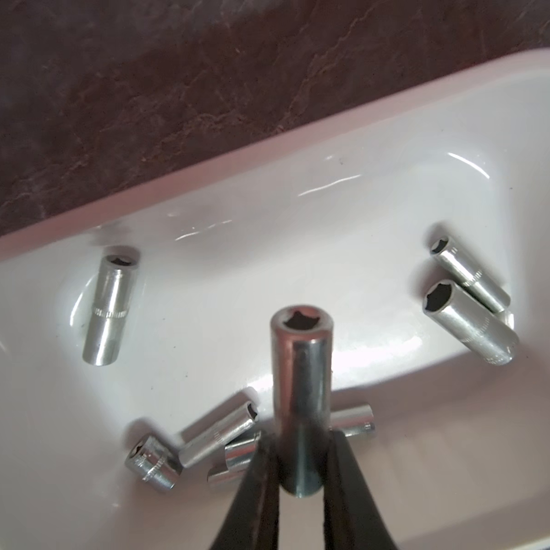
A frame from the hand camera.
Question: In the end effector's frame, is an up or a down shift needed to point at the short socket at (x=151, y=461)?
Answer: down

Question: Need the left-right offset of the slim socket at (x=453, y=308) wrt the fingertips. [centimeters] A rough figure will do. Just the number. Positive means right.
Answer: 7

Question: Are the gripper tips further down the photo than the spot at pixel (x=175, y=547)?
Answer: no

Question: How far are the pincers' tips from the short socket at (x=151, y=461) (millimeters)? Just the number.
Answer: 116

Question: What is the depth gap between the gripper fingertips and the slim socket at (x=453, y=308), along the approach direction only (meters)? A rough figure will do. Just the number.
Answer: 0.06

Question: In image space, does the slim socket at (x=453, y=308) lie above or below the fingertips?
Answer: above

